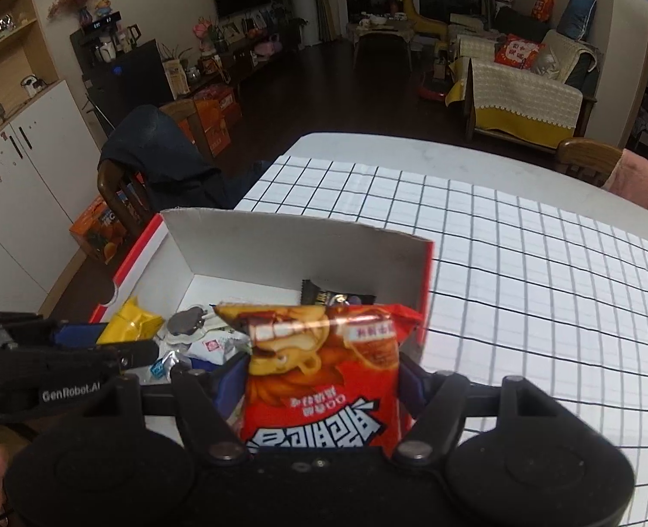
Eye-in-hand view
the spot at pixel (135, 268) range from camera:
28.6 centimetres.
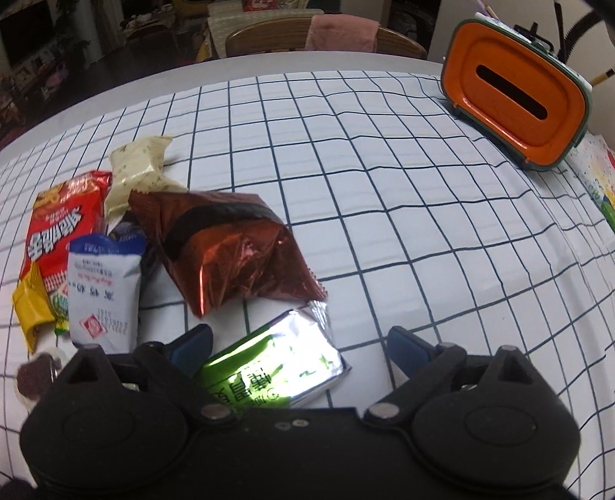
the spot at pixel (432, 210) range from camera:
22.0 centimetres.
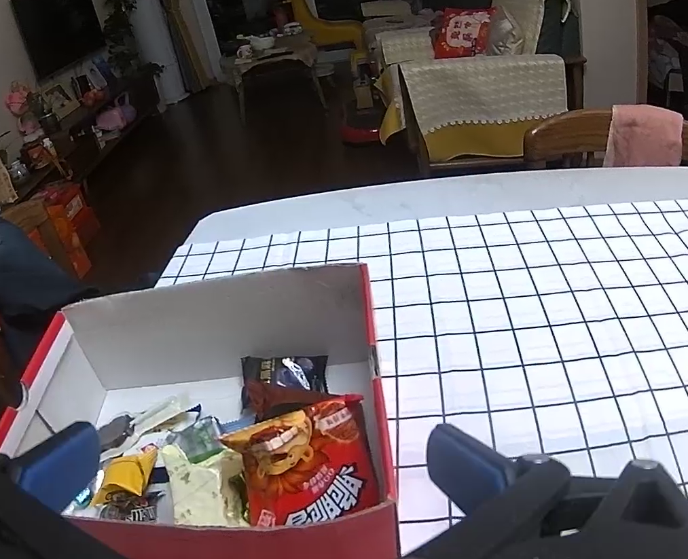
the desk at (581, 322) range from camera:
46.3 centimetres.
